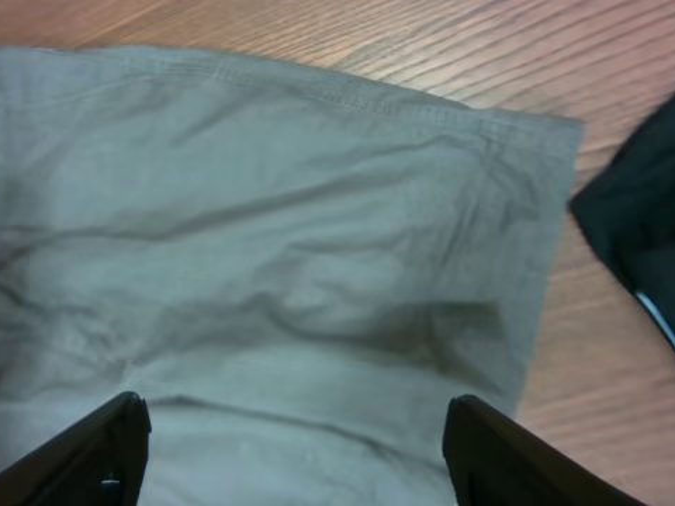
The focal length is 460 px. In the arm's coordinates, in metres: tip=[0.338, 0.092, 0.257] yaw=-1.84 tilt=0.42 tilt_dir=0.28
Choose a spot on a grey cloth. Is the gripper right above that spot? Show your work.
Grey cloth: pixel (263, 236)
Spot straight below the gripper: (375, 272)
Gap right in the picture ≈ -0.089 m
Gap up in the picture ≈ 0.026 m
Picture right, in the arm's axes = (cos(yaw), sin(yaw)) = (cos(-1.84), sin(-1.84)) = (-0.266, -0.964)
Picture up, in the arm's axes = (-sin(yaw), cos(yaw)) = (0.964, -0.266)
Move = gap right × picture right + gap up × picture up = -0.089 × (-0.266, -0.964) + 0.026 × (0.964, -0.266) = (0.049, 0.079) m
New position = tip + move = (0.338, 0.092) + (0.049, 0.079) = (0.387, 0.171) m
Distance to move = √(0.049² + 0.079²) = 0.093 m
Lined up (within 0.02 m)? 0.093 ≥ 0.02, so no
